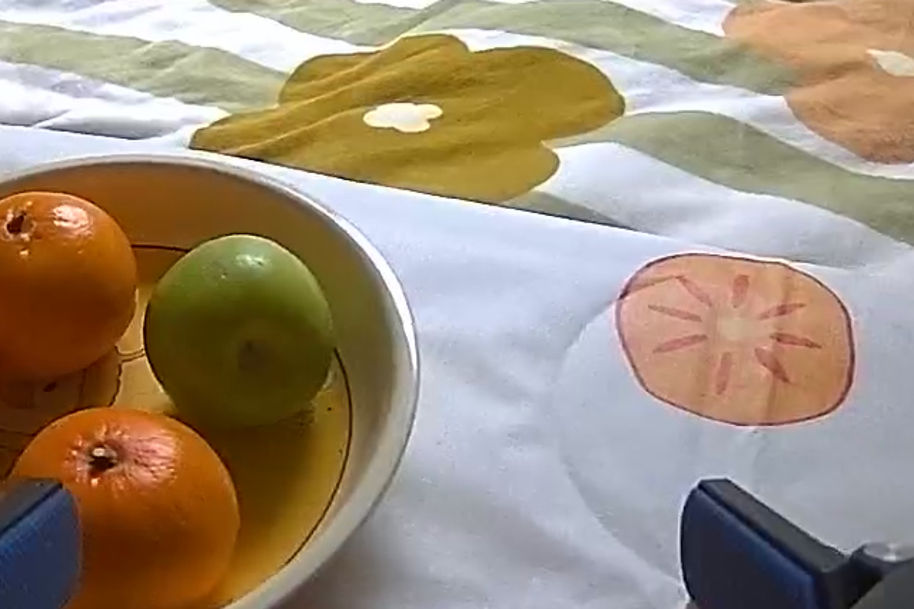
Query: To centre the lime in the frame, would a right or left pan of the camera help?
Result: left
Query: Say the lime is blown rightward. Does it drift toward the edge or the middle of the image?
Result: the middle
